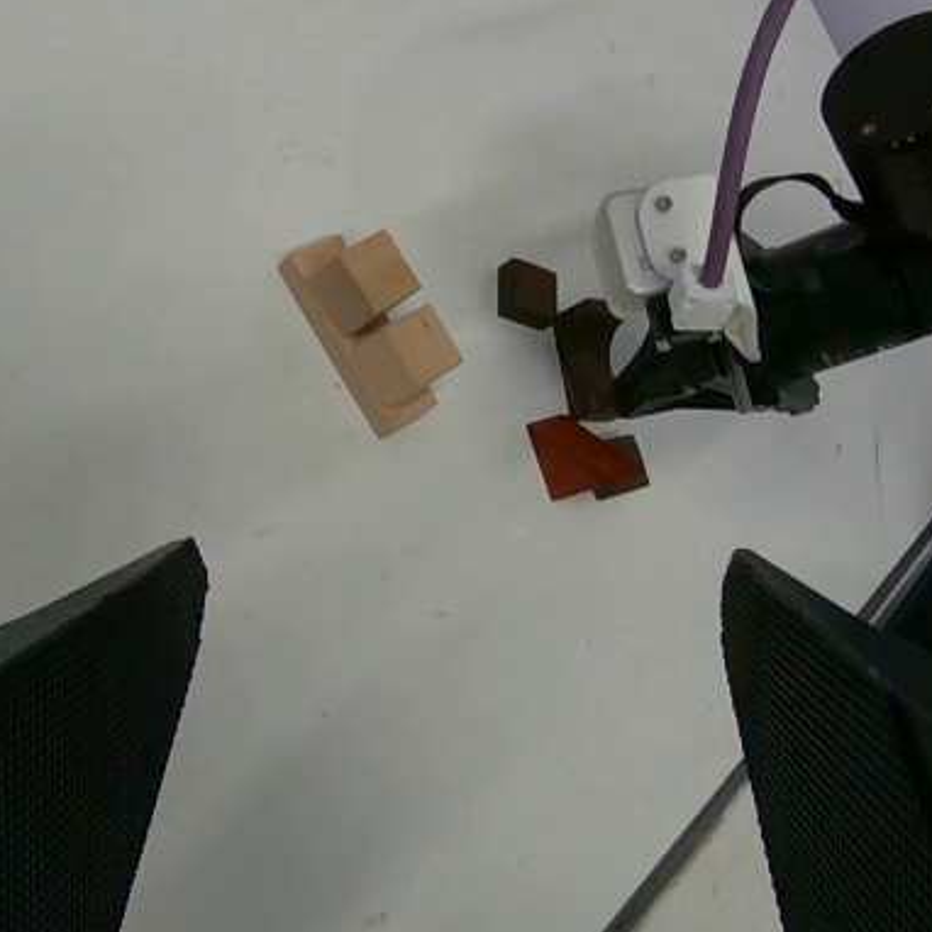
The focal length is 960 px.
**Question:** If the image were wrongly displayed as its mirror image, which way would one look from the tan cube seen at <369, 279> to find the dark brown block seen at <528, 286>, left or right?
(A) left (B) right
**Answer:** (A) left

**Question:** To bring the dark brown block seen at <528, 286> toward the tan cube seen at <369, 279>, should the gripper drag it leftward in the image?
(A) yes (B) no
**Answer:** (A) yes

